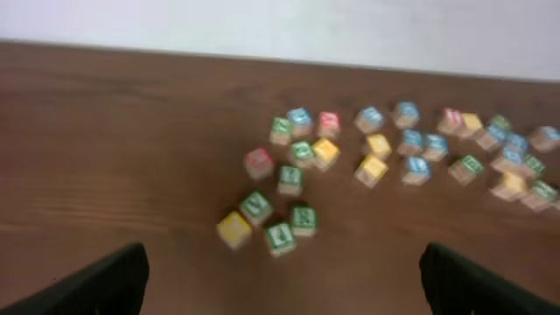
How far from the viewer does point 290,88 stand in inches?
21.01

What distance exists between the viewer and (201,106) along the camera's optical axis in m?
0.49

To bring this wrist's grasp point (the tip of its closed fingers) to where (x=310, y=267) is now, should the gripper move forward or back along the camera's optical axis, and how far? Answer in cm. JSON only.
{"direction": "forward", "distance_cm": 27.2}

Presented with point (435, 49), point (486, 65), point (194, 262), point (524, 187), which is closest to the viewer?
point (194, 262)

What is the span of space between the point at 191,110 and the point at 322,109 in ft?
0.75

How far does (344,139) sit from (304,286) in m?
0.24

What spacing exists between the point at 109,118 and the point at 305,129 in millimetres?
317

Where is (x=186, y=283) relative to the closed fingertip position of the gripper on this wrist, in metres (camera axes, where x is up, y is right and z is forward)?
(-0.118, -0.114, 0.245)

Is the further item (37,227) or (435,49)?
(435,49)

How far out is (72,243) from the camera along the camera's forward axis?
349 mm

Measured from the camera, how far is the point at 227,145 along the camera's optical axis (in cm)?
45.1

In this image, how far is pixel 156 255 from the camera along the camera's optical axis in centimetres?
35.4

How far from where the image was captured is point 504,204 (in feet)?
1.48

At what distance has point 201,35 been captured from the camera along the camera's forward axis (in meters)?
0.53

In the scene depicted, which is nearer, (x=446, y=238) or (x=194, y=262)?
(x=194, y=262)

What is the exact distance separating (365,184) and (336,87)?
0.21 metres

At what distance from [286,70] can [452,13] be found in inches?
12.31

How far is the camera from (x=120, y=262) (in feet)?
0.27

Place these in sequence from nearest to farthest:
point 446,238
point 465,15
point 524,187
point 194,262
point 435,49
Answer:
point 194,262 < point 446,238 < point 524,187 < point 465,15 < point 435,49

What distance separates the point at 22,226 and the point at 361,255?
43.7 centimetres

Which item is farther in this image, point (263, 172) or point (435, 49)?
point (435, 49)

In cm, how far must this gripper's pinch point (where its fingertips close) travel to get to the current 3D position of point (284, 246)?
26.6

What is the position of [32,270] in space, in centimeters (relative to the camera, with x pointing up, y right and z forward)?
(-13.2, -29.1, 32.9)

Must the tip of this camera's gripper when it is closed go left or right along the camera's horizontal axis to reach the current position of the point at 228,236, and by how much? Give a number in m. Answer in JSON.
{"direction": "left", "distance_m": 0.064}

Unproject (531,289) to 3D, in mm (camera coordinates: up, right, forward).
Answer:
(-180, 341, 385)

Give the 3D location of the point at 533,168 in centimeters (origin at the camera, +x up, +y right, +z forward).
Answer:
(-1.7, 41.0, 45.9)

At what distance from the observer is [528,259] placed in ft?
1.34
